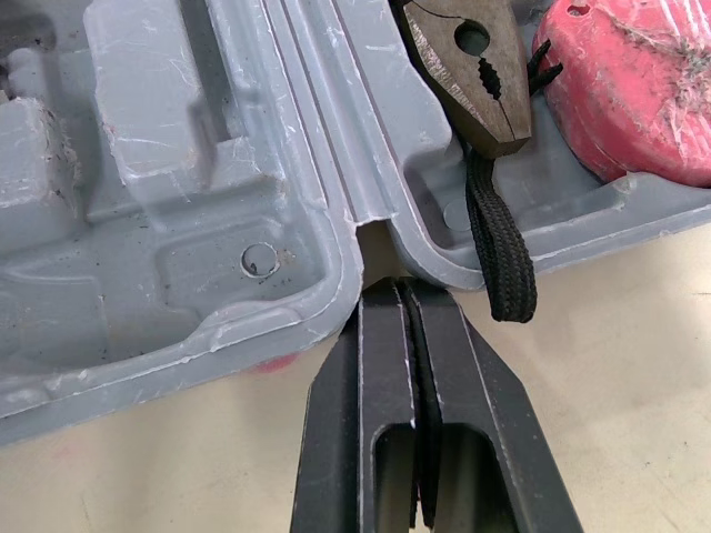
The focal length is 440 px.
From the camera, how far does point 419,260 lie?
7.8 cm

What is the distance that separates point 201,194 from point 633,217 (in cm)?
8.7

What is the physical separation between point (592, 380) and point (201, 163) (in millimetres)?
99

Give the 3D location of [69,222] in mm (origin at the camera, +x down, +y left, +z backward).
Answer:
(-9, 60, -88)

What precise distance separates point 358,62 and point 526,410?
72 mm

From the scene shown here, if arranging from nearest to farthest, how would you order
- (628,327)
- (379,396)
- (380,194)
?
(379,396) < (380,194) < (628,327)

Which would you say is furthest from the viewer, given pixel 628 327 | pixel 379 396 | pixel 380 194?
pixel 628 327

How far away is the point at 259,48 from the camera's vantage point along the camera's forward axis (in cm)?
8.7

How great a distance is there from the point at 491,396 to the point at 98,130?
9.6 cm

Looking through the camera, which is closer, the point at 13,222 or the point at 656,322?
the point at 13,222

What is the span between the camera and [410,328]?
0.079 m

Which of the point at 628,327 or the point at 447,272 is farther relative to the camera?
the point at 628,327

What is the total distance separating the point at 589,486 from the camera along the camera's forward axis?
0.307 feet

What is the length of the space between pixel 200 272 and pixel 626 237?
8.7 cm

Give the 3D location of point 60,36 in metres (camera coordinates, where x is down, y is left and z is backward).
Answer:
(-0.053, 0.069, -0.098)

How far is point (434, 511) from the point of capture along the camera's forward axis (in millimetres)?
63

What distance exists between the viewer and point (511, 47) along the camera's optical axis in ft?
0.308

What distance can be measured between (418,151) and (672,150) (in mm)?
51

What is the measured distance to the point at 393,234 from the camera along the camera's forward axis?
80mm

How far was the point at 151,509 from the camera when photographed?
89mm

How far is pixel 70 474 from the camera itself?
0.089 meters

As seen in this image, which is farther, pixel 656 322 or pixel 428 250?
pixel 656 322

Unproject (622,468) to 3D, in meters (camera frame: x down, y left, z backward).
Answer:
(0.045, -0.059, -0.095)
